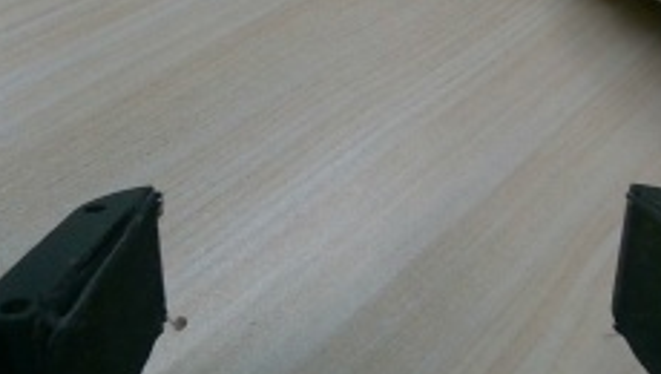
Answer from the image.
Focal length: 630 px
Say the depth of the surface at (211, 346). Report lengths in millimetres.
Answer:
129 mm
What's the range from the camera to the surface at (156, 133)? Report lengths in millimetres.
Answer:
154 mm
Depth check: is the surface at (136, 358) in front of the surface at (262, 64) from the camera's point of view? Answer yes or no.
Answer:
Yes
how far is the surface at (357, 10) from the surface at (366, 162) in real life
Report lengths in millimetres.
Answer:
55 mm
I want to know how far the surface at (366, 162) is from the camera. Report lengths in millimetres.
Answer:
159 mm
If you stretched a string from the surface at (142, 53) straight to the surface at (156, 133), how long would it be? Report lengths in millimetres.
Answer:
27 mm
